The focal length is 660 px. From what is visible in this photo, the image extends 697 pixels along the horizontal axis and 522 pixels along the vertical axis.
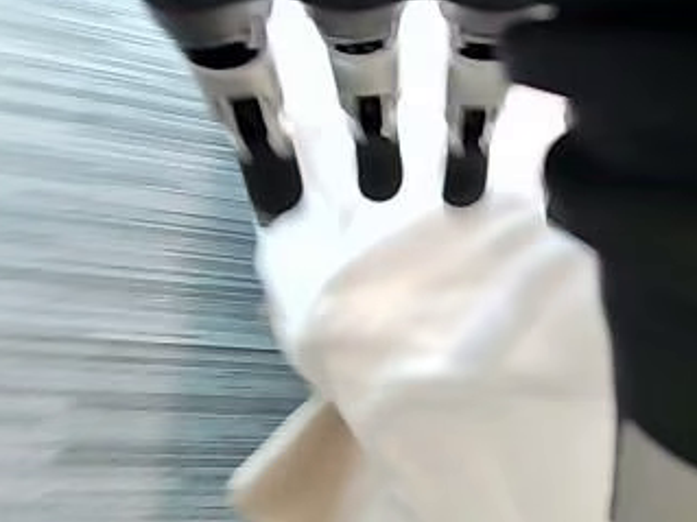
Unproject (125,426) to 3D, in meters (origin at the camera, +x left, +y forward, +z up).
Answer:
(0.244, 0.768, -0.183)

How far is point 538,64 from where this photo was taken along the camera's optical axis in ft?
0.23

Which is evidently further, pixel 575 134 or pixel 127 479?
pixel 127 479

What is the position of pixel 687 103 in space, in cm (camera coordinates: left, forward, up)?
(-3.1, 5.6, 1.4)

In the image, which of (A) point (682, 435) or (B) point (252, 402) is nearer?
(A) point (682, 435)

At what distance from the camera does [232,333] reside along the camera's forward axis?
868mm

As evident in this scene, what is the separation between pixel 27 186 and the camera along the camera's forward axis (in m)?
0.92

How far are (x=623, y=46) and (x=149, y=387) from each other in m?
0.80

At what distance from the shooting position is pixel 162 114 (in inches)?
41.74

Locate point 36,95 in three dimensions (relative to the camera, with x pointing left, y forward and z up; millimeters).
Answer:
(458, 1015, 247)

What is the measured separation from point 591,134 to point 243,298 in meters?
0.85

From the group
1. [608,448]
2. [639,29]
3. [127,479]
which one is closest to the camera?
[639,29]

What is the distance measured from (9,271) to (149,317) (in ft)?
0.56

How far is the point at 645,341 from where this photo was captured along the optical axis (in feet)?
0.24

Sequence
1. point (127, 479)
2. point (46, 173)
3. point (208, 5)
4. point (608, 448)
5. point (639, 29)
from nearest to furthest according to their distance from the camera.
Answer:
point (639, 29), point (208, 5), point (608, 448), point (127, 479), point (46, 173)

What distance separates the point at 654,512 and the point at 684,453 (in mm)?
13

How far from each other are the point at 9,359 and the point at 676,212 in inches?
32.75

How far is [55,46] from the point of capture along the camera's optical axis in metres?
1.09

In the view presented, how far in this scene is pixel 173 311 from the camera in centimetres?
86.3

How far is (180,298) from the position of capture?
0.88m

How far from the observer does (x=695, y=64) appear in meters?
0.05

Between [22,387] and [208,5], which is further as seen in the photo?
[22,387]
